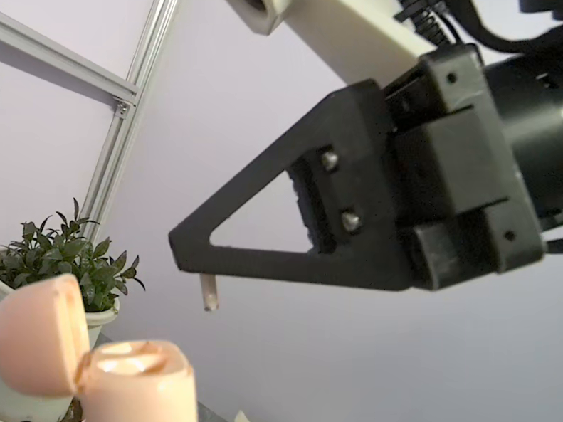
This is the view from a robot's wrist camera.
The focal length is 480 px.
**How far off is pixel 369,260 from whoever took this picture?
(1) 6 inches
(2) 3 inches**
(1)

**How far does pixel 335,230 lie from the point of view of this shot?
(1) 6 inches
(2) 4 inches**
(1)

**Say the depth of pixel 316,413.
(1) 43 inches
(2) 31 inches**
(2)

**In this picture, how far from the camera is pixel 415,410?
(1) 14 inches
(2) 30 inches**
(2)

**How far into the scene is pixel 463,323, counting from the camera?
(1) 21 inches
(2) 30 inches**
(2)

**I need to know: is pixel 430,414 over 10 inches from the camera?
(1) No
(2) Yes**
(2)

